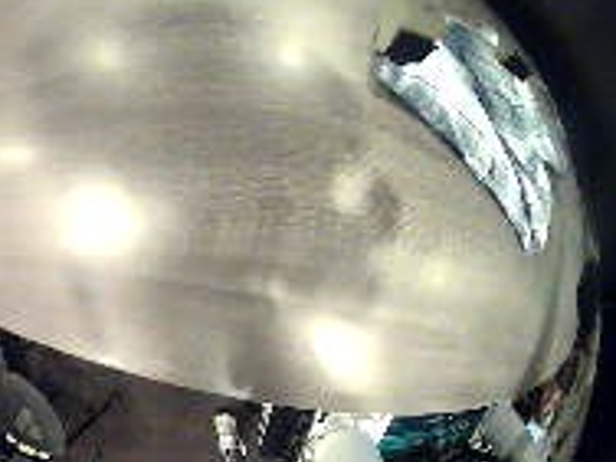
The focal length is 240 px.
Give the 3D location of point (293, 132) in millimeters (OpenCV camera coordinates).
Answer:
(-6, -68, 182)

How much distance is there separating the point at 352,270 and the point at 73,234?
8.77 inches

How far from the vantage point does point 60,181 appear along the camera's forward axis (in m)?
0.129

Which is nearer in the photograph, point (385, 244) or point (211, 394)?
point (385, 244)

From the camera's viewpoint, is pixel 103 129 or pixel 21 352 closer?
pixel 103 129

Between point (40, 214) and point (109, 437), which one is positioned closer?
point (40, 214)

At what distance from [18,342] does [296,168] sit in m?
1.593

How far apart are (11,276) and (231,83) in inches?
10.36

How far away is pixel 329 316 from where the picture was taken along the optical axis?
0.200 metres

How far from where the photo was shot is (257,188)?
17.6cm

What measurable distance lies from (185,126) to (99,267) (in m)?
0.128

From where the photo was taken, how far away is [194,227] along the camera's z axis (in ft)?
0.540

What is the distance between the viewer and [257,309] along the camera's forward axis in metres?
0.182

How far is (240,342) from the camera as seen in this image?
0.181 metres

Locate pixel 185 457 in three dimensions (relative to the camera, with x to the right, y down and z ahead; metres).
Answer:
(-0.537, 1.298, 0.918)

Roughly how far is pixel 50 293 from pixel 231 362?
0.179 meters

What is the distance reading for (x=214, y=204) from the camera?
168mm

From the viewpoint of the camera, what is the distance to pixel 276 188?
180 millimetres

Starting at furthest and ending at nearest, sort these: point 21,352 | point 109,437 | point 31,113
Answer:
point 109,437 → point 21,352 → point 31,113

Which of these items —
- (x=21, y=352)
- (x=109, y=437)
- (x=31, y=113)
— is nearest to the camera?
(x=31, y=113)

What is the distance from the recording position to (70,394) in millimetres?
672

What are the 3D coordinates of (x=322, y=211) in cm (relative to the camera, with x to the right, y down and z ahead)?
(1.0, -1.4, 19.1)

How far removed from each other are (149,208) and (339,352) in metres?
0.192
